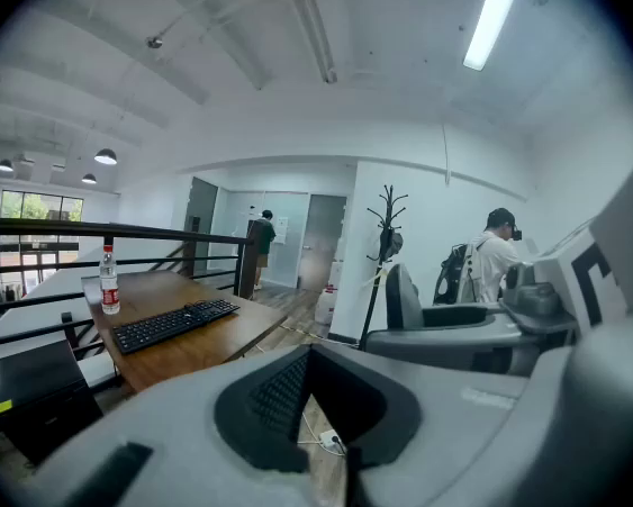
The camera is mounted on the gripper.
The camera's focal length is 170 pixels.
depth at point (431, 233) (m)	1.64
point (189, 202) compared to point (359, 193), nearer	point (359, 193)
camera depth of point (427, 293) (m)	1.64
